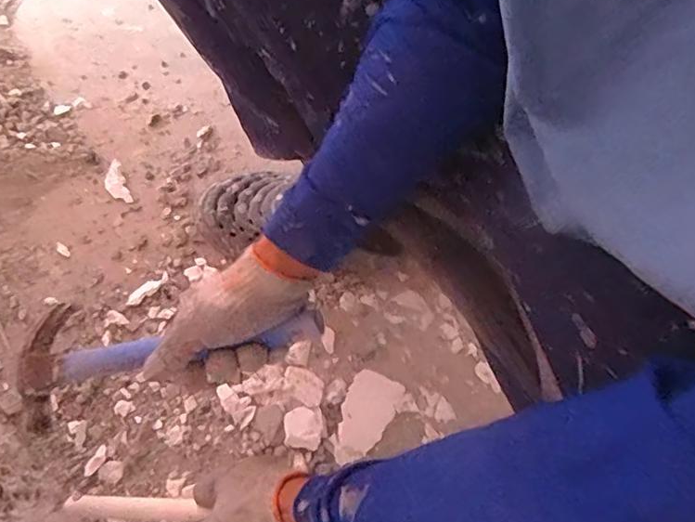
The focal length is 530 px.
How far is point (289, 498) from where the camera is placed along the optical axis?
409mm

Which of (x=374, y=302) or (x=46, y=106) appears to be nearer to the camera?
(x=374, y=302)

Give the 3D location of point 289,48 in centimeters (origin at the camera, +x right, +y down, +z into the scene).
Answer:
(-4.6, -16.7, 41.2)

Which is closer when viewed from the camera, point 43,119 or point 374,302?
point 374,302

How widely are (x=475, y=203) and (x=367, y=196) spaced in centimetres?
8.0

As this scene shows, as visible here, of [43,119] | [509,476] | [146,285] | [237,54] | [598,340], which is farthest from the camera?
[43,119]

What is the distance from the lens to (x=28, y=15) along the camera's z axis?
2.960ft

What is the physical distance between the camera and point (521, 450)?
0.951ft

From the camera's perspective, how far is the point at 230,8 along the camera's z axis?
40.1 centimetres

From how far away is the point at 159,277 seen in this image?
27.73 inches

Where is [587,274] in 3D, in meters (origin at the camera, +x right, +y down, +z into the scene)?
(0.149, 0.008, 0.348)

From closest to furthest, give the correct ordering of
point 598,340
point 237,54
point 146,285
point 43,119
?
point 598,340
point 237,54
point 146,285
point 43,119

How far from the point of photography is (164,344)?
42.9 centimetres

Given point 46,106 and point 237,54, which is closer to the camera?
point 237,54

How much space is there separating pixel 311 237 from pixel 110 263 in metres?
0.43

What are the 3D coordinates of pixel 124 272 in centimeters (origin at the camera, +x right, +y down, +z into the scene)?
(-30.4, 1.6, 70.6)

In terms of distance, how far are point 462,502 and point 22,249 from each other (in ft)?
2.23

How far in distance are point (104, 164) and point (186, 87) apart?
180 mm

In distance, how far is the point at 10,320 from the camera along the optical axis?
67.5cm

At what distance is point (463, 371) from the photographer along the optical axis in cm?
66.3

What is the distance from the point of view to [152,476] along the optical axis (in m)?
0.61

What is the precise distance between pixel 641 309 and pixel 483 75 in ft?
0.58

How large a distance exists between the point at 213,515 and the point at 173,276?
347 mm
